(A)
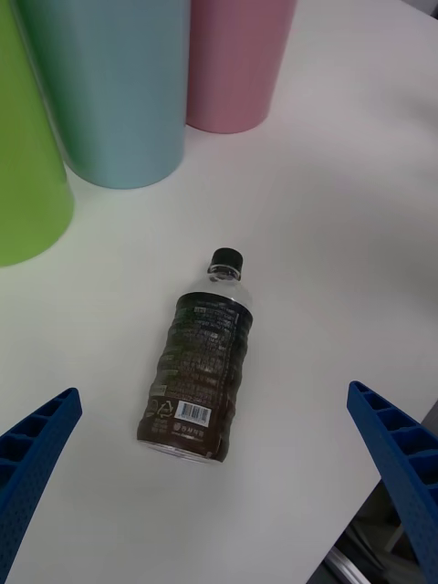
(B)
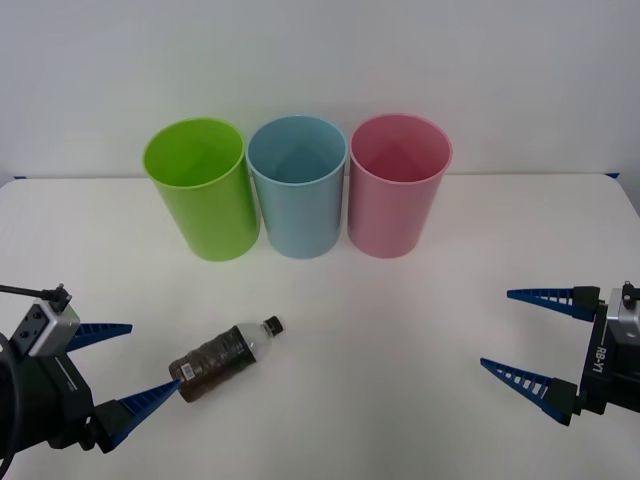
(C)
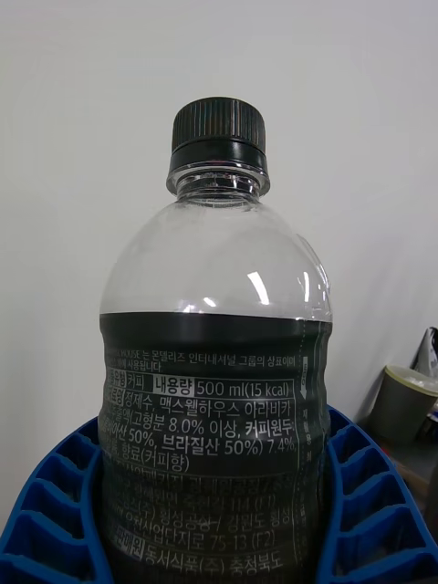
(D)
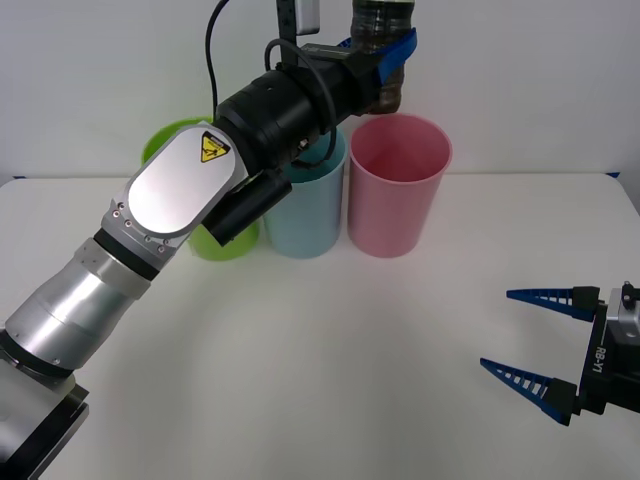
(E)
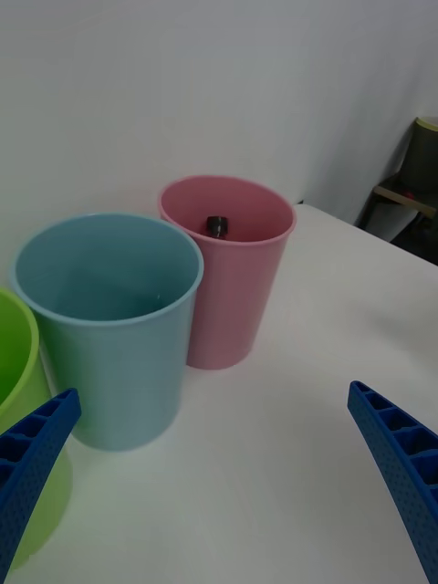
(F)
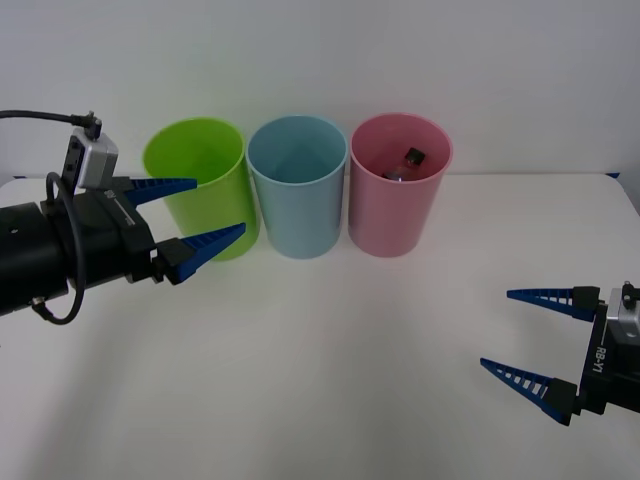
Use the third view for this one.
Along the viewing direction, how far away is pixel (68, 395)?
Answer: Around 31.6cm.
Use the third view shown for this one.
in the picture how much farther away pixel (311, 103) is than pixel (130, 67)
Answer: Close to 14.9cm.
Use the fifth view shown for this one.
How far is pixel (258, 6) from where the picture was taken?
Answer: That's 51.3cm.
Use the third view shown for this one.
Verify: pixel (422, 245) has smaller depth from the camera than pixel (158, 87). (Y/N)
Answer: N
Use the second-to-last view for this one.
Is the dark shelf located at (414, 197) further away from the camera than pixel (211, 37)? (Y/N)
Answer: Y
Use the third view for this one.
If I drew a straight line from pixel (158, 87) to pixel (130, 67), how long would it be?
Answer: About 2.7cm.
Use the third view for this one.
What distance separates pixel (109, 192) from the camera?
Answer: 28.5cm, roughly.
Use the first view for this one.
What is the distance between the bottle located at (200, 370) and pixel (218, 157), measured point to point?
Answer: ~32.1cm
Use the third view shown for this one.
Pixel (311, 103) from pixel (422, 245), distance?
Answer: That's roughly 55.2cm.
